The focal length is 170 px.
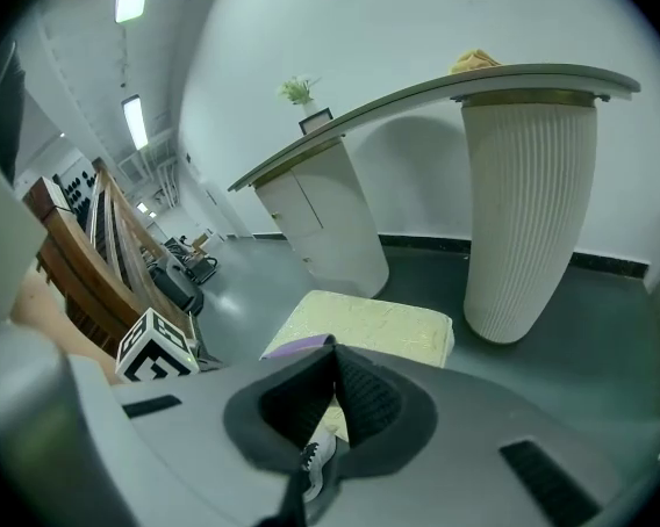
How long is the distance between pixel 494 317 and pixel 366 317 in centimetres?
44.7

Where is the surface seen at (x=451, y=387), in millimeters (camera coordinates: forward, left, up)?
(54, -49, -51)

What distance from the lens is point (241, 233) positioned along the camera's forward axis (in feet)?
10.20

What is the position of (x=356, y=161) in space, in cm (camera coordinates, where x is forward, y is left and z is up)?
(87.1, -13.8, 55.2)

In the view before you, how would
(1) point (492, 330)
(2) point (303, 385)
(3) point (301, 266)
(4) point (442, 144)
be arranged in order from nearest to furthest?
1. (2) point (303, 385)
2. (1) point (492, 330)
3. (4) point (442, 144)
4. (3) point (301, 266)

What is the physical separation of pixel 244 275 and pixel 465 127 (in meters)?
2.11

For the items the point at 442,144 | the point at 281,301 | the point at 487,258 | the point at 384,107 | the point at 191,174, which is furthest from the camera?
the point at 191,174

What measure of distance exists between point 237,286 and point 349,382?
198.0cm

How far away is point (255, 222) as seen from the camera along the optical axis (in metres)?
2.30

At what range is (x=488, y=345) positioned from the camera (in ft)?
1.59

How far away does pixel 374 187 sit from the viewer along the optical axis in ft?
3.01

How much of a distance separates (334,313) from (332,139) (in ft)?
1.75

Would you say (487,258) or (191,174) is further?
(191,174)

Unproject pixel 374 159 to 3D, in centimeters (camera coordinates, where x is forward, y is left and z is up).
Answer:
(80.4, -22.4, 53.1)

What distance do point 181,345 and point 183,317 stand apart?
1.65 meters

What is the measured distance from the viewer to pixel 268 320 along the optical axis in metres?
1.18

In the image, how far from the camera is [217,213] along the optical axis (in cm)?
313.2

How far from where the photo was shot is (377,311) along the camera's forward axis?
33.4cm

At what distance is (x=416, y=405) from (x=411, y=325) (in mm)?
262

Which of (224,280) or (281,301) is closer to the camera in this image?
(281,301)

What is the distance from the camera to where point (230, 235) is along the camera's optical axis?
144.27 inches

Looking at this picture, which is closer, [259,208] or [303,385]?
[303,385]

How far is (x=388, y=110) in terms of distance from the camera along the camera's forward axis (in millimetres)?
221
